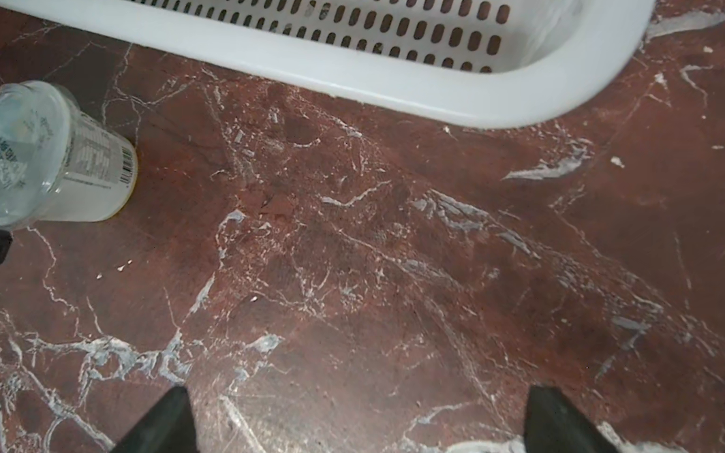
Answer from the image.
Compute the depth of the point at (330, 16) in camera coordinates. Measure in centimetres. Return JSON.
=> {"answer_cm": 24.5}
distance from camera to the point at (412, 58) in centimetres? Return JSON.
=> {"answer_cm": 23.1}
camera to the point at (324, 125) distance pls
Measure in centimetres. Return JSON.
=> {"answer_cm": 24.4}
